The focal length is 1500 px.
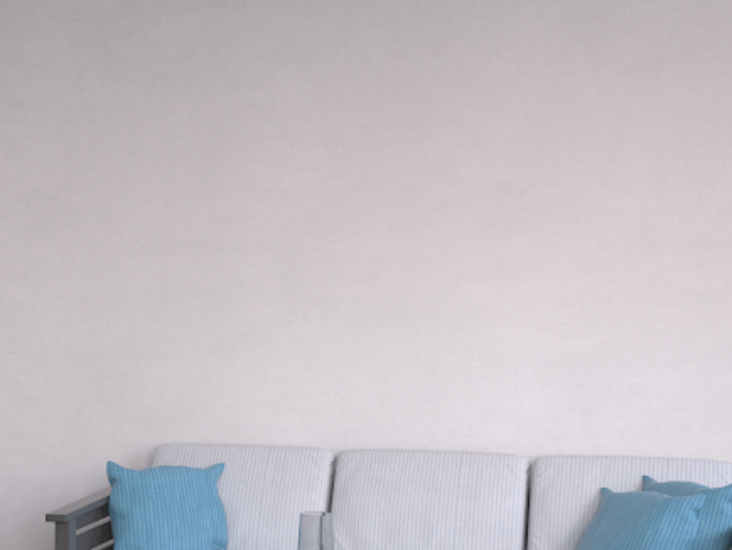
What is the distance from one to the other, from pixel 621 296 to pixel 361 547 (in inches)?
47.8

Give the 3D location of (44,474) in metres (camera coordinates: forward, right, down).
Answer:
(5.58, -1.20, 0.75)

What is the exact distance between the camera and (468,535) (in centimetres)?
486

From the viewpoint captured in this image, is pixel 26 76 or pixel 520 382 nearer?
pixel 520 382

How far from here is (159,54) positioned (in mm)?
5503

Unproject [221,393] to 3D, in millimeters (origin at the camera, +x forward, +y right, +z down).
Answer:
(5411, -523, 431)

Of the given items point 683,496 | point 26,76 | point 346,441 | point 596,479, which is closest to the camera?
point 683,496

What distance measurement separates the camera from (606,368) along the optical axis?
5.07m

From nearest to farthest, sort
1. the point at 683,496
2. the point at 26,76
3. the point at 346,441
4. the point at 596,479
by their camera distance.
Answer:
the point at 683,496
the point at 596,479
the point at 346,441
the point at 26,76

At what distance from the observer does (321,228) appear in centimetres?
533

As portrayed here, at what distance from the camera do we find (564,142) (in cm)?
512

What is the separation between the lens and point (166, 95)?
5.49 meters

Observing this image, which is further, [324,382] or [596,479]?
[324,382]

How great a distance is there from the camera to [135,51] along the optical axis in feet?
18.1

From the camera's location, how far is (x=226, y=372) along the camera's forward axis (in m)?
5.41

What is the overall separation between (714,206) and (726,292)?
0.29m

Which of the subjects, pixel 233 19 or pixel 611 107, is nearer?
pixel 611 107

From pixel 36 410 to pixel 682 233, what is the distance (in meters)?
2.45

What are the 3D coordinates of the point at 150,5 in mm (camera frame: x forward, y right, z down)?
(5513, -790, -987)

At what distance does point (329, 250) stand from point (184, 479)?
96 centimetres

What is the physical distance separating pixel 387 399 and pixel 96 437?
112cm

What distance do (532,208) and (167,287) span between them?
1.36 metres

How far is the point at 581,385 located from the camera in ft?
16.7
